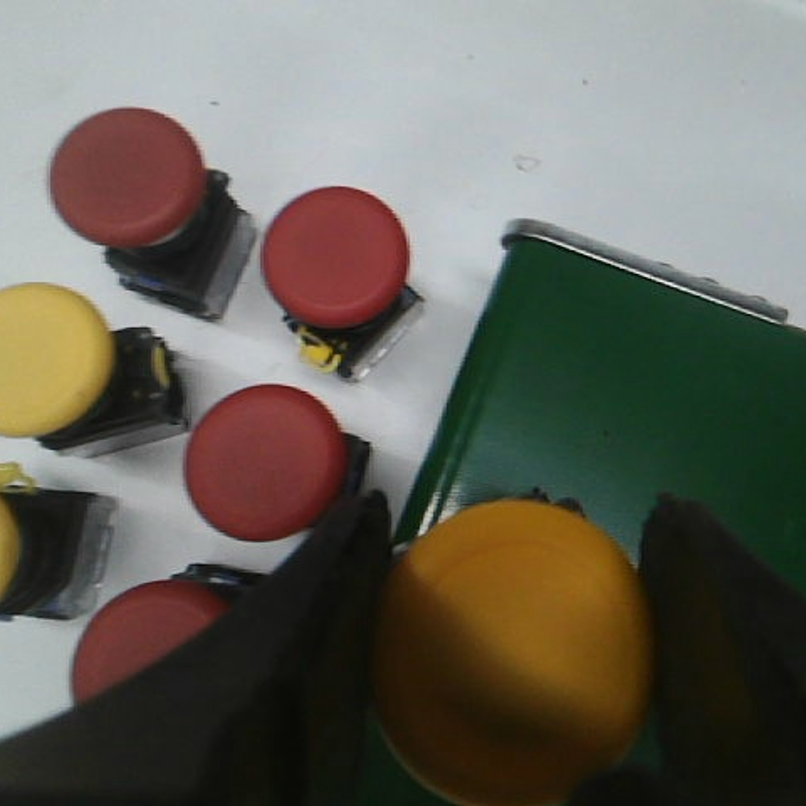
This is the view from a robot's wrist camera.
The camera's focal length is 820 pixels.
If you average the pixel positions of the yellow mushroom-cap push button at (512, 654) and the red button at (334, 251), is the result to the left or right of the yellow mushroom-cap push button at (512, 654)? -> left
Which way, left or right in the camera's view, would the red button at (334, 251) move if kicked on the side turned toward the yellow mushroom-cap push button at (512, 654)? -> left
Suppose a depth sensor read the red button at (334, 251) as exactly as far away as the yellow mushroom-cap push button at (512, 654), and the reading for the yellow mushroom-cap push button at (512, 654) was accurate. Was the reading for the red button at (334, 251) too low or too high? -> too low
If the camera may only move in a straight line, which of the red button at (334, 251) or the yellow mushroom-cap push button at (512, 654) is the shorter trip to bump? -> the yellow mushroom-cap push button
